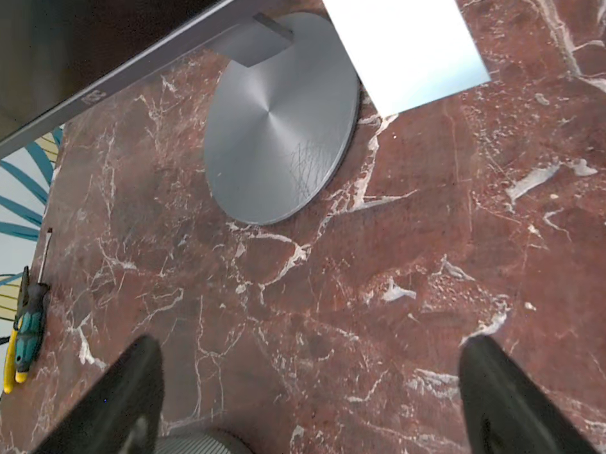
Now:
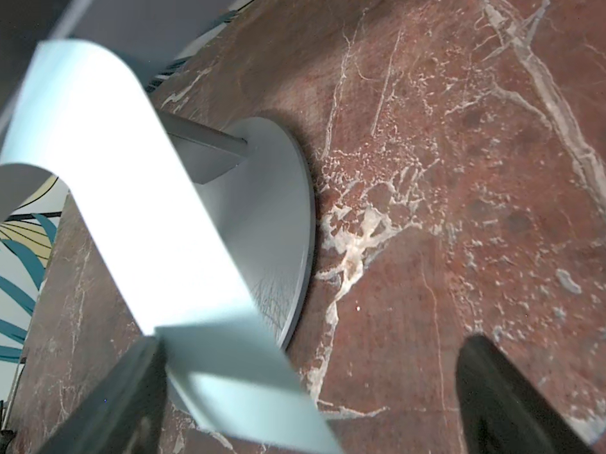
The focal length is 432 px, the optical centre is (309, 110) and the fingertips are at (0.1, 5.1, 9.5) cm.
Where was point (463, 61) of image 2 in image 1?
out of view
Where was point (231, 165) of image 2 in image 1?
[279, 49]
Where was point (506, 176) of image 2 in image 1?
[506, 43]
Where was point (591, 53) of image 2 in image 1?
out of view
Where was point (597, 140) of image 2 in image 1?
[567, 18]
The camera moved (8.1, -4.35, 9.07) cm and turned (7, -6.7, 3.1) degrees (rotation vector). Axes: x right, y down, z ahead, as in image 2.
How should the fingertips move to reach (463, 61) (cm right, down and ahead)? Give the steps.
In image 1: out of view, so can't triangulate
Depth by eye ≈ 23.5 cm
Right of the camera ≈ 8.4 cm
Down from the camera ≈ -2.4 cm
From the fingertips = (right, down, depth) - fingertips = (8.4, -2.4, 23.5) - (0.1, 5.1, 9.5) = (8.3, -7.5, 14.0) cm
Between the fingers? no
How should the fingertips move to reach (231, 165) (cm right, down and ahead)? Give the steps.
In image 1: (279, 49)
Lens distortion: small
Corrected for the turn = (279, 49) rotated by (-7, 6.7, -3.1) degrees = (328, 103)
Shift in x = 328 - 231 = 97 px
Pixels from centre = 328 - 309 = 19 px
Depth = (focal length * move right - pixels from centre * move ahead) / shift = (432 * 8.1 - 19 * 9.07) / 97 = (3499.2 - 172.33) / 97 = 3326.87 / 97 = 34.3 cm
Right of the camera ≈ -6.2 cm
Down from the camera ≈ 4.1 cm
From the fingertips = (right, down, depth) - fingertips = (-6.2, 4.1, 34.3) - (0.1, 5.1, 9.5) = (-6.3, -1.0, 24.8) cm
Between the fingers? no
